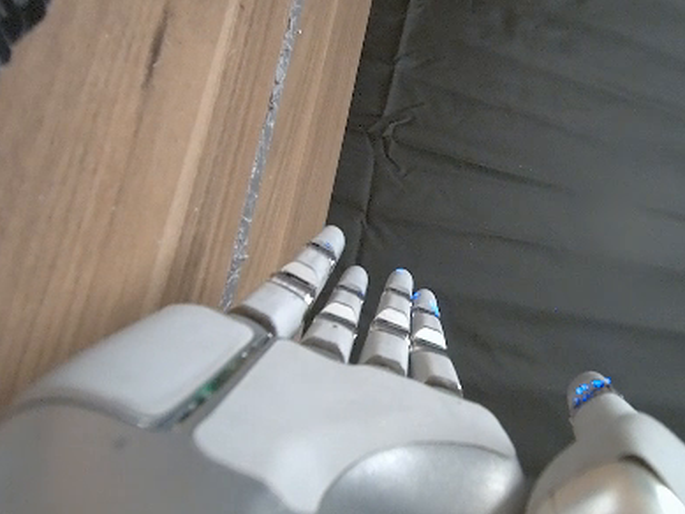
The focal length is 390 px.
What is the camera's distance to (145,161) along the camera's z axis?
0.582 feet

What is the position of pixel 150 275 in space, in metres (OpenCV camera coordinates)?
(-0.082, 0.008, 0.194)

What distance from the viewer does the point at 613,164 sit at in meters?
0.55

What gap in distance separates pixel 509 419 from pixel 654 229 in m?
0.35

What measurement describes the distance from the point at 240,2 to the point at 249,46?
0.02 meters

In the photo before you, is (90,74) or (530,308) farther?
(530,308)

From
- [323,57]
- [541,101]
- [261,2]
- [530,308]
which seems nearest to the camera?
[261,2]

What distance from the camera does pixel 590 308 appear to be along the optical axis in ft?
1.66

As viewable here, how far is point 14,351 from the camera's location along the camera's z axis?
0.442 ft

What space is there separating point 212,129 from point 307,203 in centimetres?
21.5

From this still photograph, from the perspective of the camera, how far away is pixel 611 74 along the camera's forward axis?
578 mm

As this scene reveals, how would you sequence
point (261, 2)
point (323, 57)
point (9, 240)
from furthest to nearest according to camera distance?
point (323, 57), point (261, 2), point (9, 240)

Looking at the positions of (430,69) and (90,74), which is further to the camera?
(430,69)

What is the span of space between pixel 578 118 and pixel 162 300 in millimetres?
620

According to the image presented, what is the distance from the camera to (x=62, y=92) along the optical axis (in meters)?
0.14

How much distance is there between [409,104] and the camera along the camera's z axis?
58.7 centimetres

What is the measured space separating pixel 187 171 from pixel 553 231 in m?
0.50

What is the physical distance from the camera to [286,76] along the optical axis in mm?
318

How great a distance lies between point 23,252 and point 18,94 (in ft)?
0.13

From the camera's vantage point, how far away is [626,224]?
0.53m

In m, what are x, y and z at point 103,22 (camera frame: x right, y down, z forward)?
(-0.074, -0.069, 0.146)

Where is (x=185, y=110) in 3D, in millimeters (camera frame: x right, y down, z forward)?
(-68, -62, 199)

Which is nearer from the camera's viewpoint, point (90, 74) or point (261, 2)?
point (90, 74)
